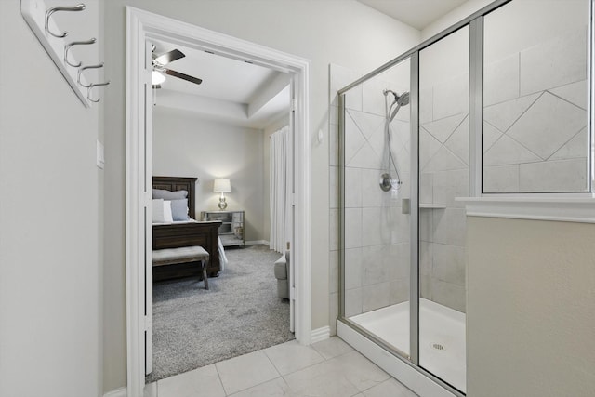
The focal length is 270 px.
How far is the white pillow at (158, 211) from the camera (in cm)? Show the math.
Edge pixels: (157, 199), (158, 222)
Real size ≈ 36.4 cm
Size in the image = √((158 - 157)² + (222 - 199)²) = 23 px
Distance = focal length · real size / size in the image = 270 · 36.4 / 23 = 427.3 cm
